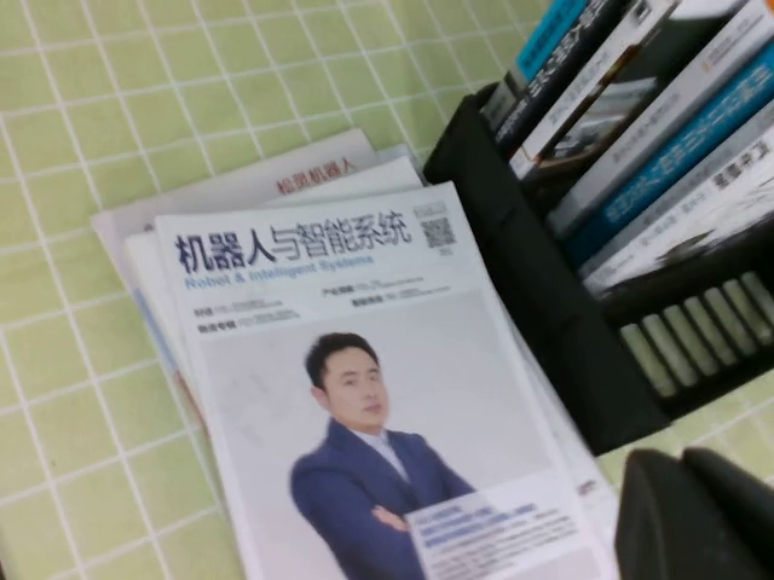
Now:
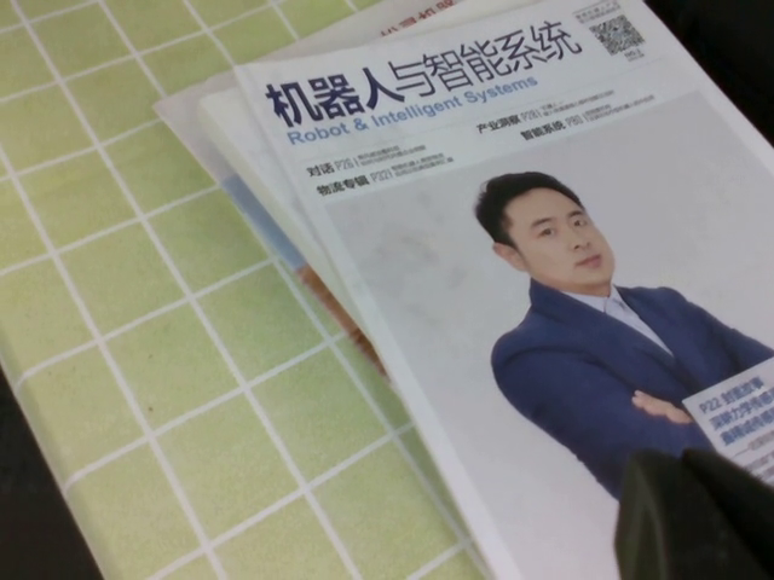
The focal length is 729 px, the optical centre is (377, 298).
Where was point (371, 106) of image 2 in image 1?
[250, 263]
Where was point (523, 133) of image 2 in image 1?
[353, 301]
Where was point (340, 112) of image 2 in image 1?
[227, 266]
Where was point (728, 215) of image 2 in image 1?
[470, 386]
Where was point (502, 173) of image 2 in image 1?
[331, 331]
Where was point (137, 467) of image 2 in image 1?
[38, 503]
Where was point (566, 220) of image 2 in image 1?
[365, 375]
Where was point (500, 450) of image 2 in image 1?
[281, 529]
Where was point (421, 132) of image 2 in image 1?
[282, 290]
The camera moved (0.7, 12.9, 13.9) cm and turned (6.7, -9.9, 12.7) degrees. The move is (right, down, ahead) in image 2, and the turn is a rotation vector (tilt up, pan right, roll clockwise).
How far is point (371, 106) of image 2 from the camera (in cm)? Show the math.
Same point in image 1: (250, 263)
Lens distortion: small
Without the rotation = (250, 263) rotated by (-6.7, 9.9, -12.7) degrees = (381, 362)
Parallax in y = 362 − 106 = 256 px
Pixels from centre = 362 − 298 = 64 px
Depth = (focal length × move down − pixels from centre × move ahead) ÷ parallax = (729 × 12.9 − 64 × 13.9) ÷ 256 = (9404.1 − 889.6) ÷ 256 = 8514.5 ÷ 256 = 33.3 cm
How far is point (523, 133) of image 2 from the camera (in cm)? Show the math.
Same point in image 1: (353, 301)
Lens distortion: small
Without the rotation = (353, 301) rotated by (-6.7, 9.9, -12.7) degrees = (490, 378)
Parallax in y = 378 − 133 = 245 px
Pixels from centre = 378 − 298 = 80 px
Depth = (focal length × move down − pixels from centre × move ahead) ÷ parallax = (729 × 12.9 − 80 × 13.9) ÷ 245 = (9404.1 − 1112) ÷ 245 = 8292.1 ÷ 245 = 33.8 cm
